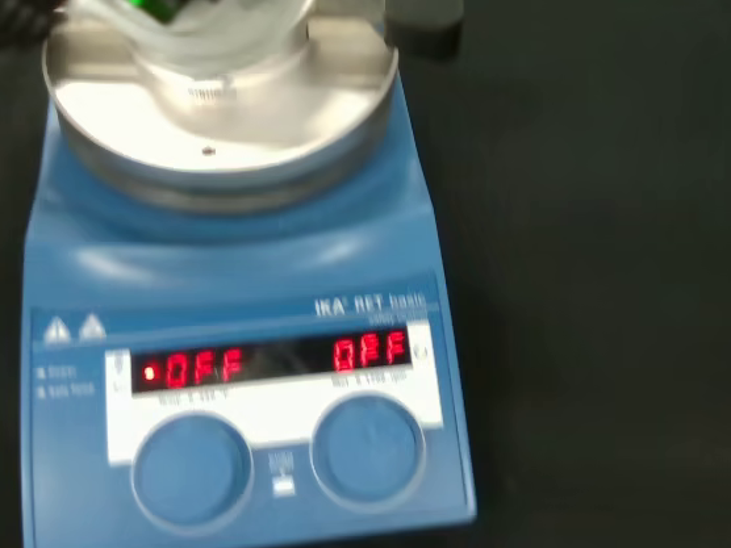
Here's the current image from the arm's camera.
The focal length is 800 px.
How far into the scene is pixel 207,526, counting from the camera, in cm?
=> 27.9 cm, roughly.
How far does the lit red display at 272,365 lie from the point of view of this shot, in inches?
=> That's 11.8 in.
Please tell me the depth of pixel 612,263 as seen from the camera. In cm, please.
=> About 38.7 cm.
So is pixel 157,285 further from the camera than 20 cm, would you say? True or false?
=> true
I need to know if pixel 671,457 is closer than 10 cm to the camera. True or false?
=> false
